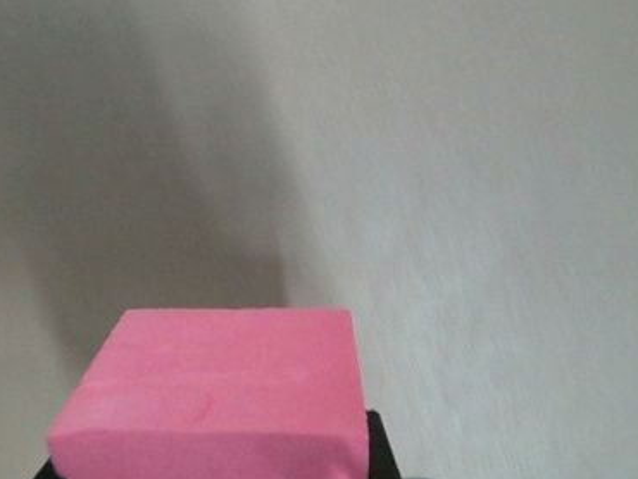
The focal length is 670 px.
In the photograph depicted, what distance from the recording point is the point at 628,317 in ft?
0.780

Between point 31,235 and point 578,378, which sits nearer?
point 31,235

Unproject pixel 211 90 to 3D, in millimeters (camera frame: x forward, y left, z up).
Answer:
(215, 36, 49)

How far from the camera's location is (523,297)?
9.20 inches

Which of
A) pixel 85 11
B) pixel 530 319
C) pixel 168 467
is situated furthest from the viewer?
pixel 530 319

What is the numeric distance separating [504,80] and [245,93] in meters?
0.086

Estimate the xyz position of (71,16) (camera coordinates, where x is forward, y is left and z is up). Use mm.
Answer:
(208, 81, 73)

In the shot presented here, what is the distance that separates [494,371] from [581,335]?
0.033 meters

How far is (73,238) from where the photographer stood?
0.219 meters

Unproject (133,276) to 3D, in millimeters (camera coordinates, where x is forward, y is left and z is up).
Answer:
(222, 62, -12)

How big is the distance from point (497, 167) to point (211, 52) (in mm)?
103

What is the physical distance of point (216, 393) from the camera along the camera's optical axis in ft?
0.436

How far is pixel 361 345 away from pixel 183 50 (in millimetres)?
115

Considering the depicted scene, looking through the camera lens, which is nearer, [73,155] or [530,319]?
[73,155]

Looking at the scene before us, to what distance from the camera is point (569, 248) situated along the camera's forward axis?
0.764 feet

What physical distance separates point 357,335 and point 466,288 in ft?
0.131

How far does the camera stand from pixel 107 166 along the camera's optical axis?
8.51 inches

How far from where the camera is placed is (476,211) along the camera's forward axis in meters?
0.228

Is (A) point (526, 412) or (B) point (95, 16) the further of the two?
(A) point (526, 412)

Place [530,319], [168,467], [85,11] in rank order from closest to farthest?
[168,467] → [85,11] → [530,319]

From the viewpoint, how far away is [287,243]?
225 millimetres

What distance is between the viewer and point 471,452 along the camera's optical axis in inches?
9.45

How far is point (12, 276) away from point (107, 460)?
0.390 ft
